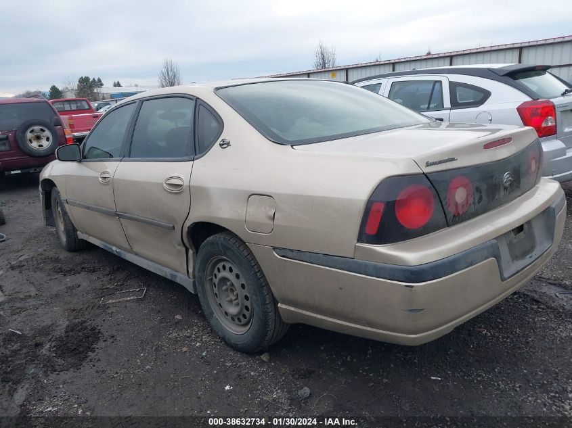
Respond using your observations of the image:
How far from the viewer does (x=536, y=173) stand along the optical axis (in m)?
2.75

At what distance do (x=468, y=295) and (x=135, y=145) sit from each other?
254 centimetres

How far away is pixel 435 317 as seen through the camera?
6.54 feet

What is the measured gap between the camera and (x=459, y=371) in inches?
99.1

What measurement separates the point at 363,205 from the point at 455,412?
1.10 m

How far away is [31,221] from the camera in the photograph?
6.75 metres

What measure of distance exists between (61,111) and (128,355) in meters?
17.8

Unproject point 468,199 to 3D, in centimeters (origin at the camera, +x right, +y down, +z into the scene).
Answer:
(84, -7, 216)

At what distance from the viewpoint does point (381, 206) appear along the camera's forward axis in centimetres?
196

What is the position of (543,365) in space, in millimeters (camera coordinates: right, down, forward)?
(1378, 810, 2504)

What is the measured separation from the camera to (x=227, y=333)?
2.88 metres

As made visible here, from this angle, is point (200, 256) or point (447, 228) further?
point (200, 256)

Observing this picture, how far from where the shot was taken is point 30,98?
10.0 meters

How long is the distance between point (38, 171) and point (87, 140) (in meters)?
6.23

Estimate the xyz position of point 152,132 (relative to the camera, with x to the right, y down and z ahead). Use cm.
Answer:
(-96, -59, 338)

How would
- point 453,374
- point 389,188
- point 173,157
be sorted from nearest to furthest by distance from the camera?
point 389,188
point 453,374
point 173,157

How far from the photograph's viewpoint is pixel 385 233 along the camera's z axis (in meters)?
1.97

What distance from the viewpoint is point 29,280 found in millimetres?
4336

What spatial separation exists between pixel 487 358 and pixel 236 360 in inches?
56.2

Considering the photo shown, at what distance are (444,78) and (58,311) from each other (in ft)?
16.2

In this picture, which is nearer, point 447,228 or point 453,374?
point 447,228

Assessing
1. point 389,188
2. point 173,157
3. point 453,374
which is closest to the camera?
point 389,188

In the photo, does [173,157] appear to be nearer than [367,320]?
No
